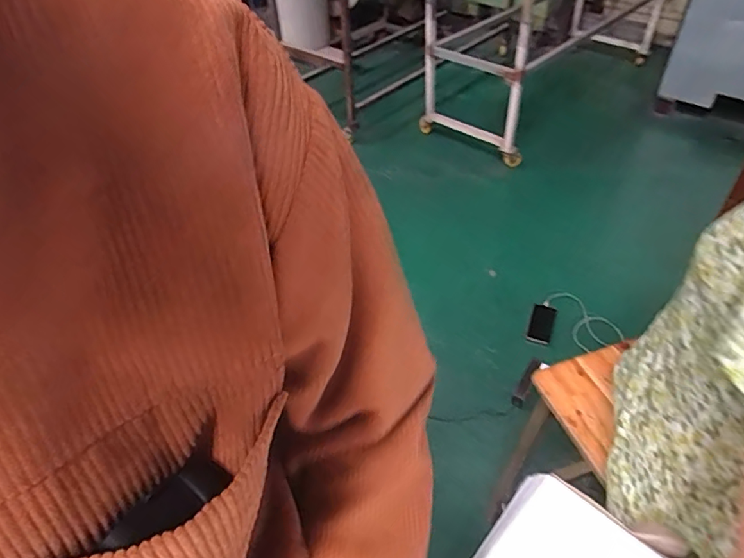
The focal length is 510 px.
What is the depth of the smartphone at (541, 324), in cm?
170.1
